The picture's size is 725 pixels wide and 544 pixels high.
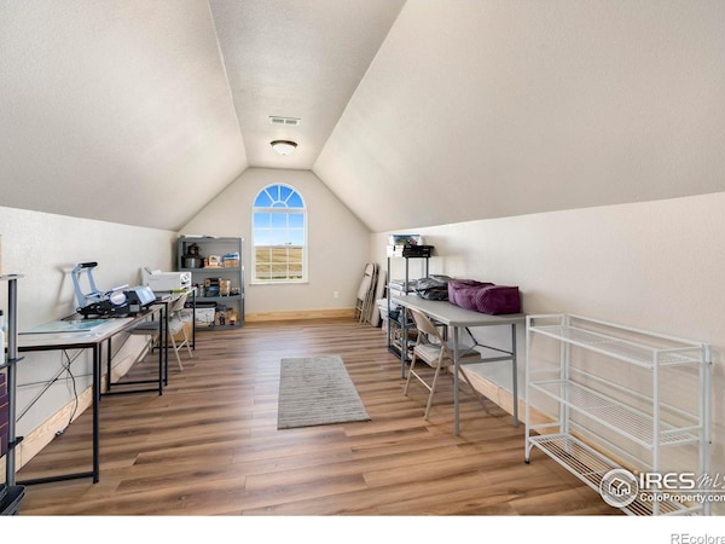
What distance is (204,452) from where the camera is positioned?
2.32 meters

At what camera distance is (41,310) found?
8.15 ft

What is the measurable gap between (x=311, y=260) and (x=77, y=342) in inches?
187

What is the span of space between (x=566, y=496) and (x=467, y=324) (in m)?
1.07

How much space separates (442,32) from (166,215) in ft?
13.8

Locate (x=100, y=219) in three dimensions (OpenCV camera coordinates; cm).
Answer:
(-244, -49, 334)

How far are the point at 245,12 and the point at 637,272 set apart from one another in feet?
8.74

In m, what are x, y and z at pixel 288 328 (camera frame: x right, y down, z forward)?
(-1.22, 0.92, 5.86)

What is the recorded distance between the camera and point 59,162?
85.9 inches

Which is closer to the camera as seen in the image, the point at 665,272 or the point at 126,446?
the point at 665,272

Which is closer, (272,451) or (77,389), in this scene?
(272,451)

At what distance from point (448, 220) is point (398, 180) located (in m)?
0.72

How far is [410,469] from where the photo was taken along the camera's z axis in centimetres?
214

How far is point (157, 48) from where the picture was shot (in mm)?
2049

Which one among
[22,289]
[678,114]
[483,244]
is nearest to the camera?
[678,114]

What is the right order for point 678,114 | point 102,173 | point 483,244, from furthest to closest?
1. point 483,244
2. point 102,173
3. point 678,114

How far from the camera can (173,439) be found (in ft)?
8.14

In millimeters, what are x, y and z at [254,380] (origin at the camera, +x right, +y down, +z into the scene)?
(-1084, 1084, 3592)

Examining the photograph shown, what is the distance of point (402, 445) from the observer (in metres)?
2.41

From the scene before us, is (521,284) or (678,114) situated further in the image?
(521,284)

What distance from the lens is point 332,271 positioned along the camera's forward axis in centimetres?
676

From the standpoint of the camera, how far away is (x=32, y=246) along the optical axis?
7.78ft

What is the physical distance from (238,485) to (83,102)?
225 centimetres
